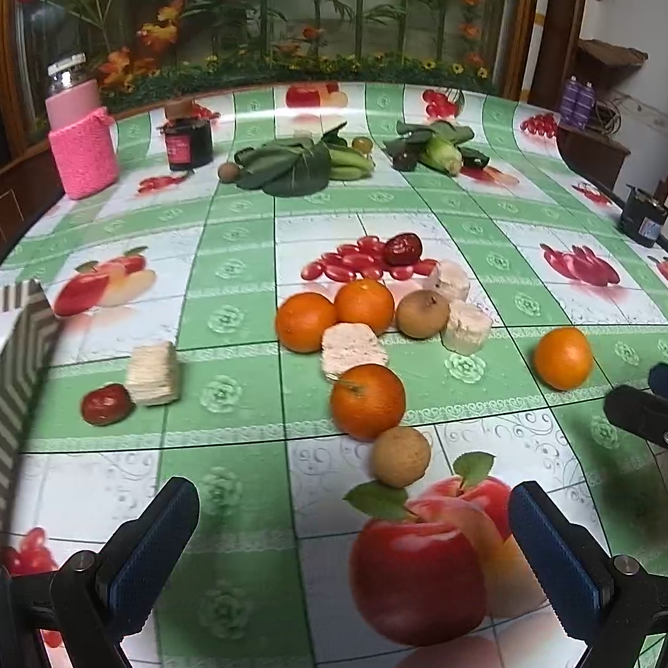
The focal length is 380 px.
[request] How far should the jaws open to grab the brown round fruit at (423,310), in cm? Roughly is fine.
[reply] Approximately 3 centimeters
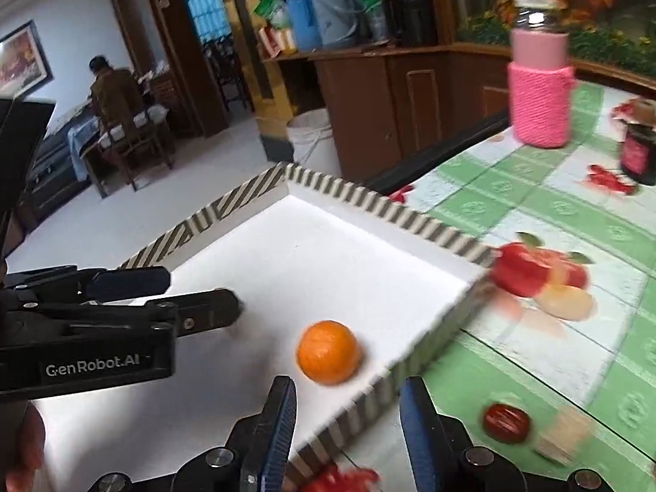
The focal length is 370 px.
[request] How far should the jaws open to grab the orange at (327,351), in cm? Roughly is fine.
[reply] Approximately 3 centimeters
